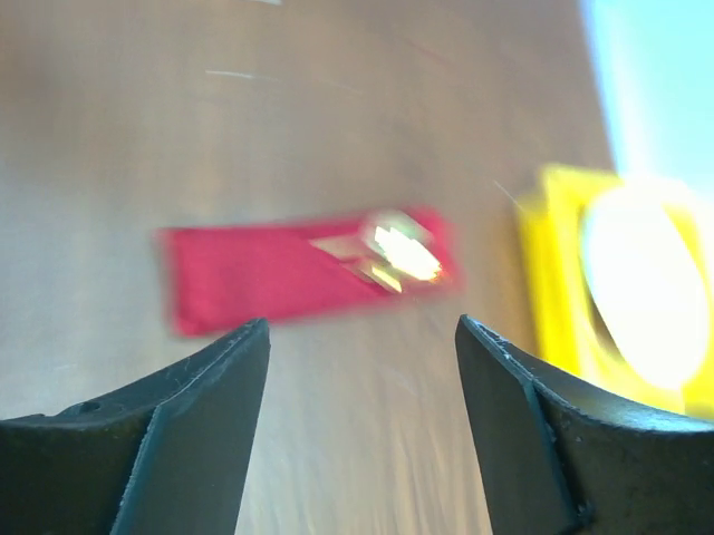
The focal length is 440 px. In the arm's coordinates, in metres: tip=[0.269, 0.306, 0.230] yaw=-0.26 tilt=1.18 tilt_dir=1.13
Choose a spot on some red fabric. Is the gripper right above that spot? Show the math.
Red fabric: pixel (234, 275)
Spot straight below the gripper: (252, 364)
Offset right in the image ≈ -0.019 m
Offset up in the image ≈ 0.067 m
Image right, in the arm's axes = (cos(yaw), sin(yaw)) = (cos(-0.26), sin(-0.26)) = (0.966, -0.257)
Image up, in the arm's axes = (-sin(yaw), cos(yaw)) = (0.257, 0.966)
Move = offset right × image right + offset up × image up = -0.019 × (0.966, -0.257) + 0.067 × (0.257, 0.966) = (-0.001, 0.070) m
Target = tip + move = (0.269, 0.306) + (-0.001, 0.070) = (0.268, 0.376) m
Distance to move = √((-0.001)² + 0.070²) = 0.070 m
Lined up (within 0.02 m)? 0.070 ≥ 0.02, so no
